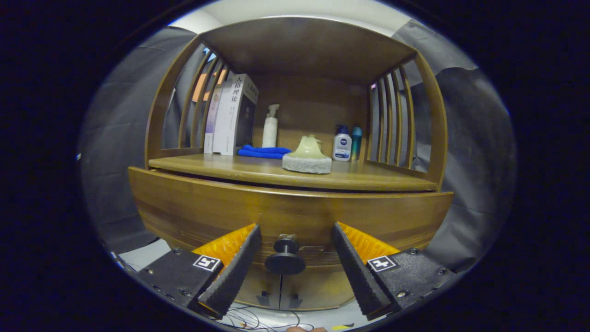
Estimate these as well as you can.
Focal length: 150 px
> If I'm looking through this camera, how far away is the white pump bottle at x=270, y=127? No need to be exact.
18 in
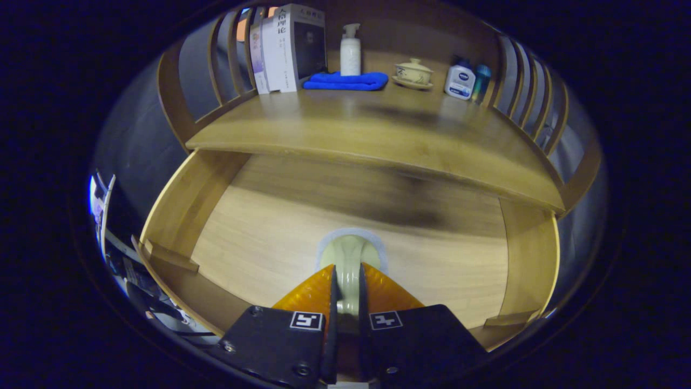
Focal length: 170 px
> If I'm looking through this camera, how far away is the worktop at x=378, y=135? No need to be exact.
6 in
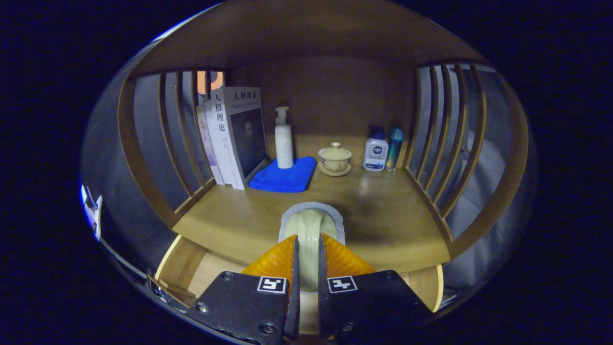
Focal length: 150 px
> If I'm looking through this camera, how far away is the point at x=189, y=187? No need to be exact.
11 in
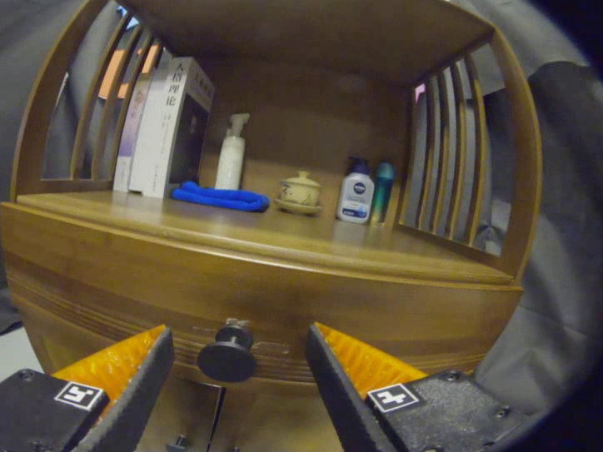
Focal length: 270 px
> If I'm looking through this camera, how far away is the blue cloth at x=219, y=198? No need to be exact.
15 in
